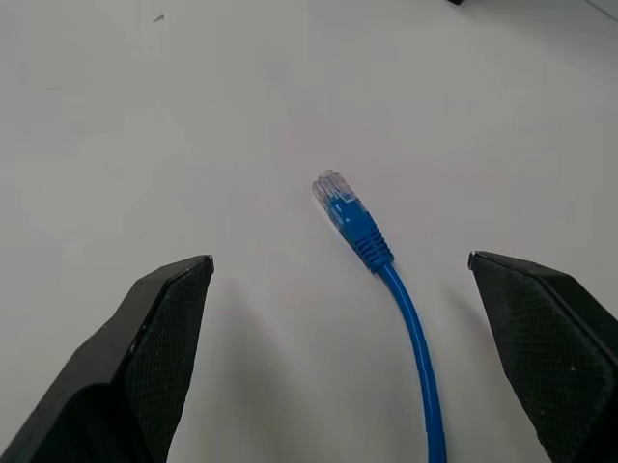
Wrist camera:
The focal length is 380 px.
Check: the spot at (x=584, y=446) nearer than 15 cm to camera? Yes.
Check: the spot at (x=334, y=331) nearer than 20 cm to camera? Yes.
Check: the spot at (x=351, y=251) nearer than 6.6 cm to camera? No.
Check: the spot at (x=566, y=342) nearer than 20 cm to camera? Yes.
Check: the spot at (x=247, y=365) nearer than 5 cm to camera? No.
